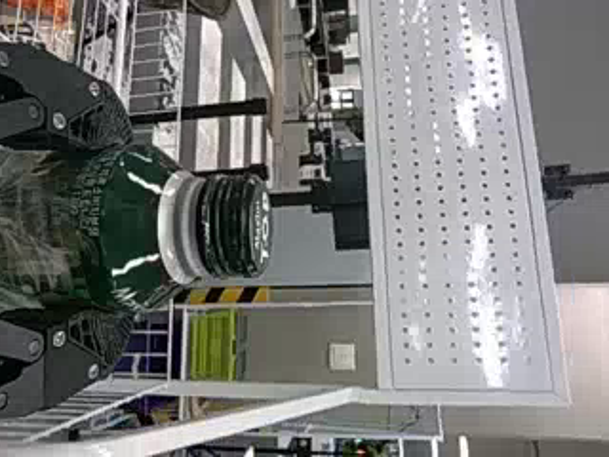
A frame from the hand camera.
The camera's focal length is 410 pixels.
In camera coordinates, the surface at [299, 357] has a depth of 207 centimetres.
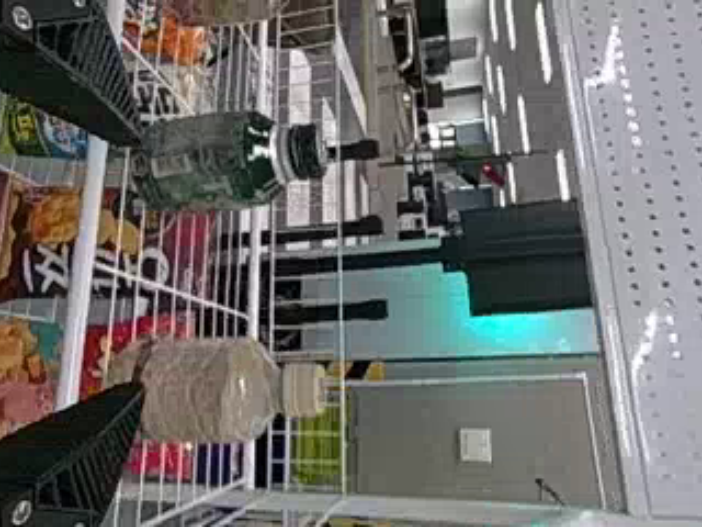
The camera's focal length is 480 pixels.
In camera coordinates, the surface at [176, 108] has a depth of 58 centimetres.
